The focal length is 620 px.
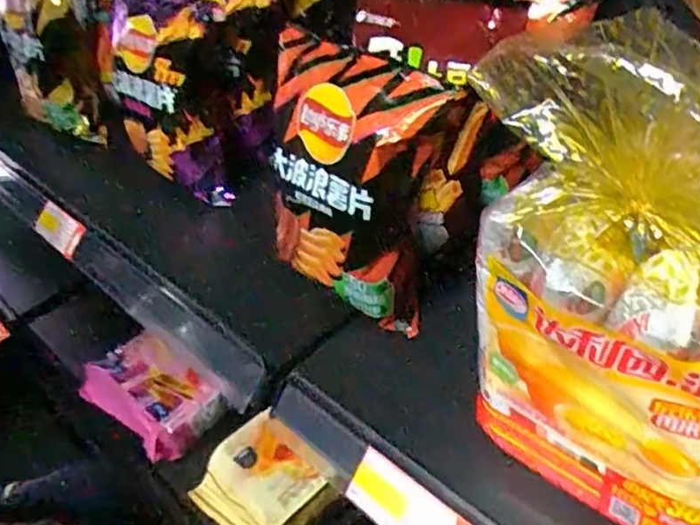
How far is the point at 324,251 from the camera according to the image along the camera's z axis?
0.52m

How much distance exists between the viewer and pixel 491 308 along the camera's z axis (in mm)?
348

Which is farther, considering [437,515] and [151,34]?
[151,34]

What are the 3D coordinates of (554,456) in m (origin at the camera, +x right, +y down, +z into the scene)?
(0.125, 0.119, 0.376)

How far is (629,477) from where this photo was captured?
1.094ft

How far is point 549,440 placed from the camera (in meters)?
0.37

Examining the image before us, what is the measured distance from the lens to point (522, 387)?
36.1cm

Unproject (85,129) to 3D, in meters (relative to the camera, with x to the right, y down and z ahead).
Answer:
(-0.363, -0.185, 0.878)

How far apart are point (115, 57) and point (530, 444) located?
58.5cm

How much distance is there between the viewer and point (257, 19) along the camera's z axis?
68.1cm

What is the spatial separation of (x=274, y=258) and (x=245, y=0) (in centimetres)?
31.6

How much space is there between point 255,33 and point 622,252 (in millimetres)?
521

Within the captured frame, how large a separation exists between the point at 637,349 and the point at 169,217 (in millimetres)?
630

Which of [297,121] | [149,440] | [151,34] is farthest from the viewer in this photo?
[149,440]

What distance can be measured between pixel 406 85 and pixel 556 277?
0.671 feet

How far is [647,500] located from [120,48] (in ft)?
2.13

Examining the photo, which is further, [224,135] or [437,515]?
[224,135]

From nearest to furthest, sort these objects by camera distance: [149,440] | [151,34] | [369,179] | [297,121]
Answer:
[369,179], [297,121], [151,34], [149,440]

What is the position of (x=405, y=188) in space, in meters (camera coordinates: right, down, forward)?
(0.040, -0.053, 0.445)

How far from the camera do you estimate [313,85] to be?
47.7cm

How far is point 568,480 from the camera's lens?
1.234 feet

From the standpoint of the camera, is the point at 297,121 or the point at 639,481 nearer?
the point at 639,481

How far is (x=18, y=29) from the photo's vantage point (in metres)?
0.82
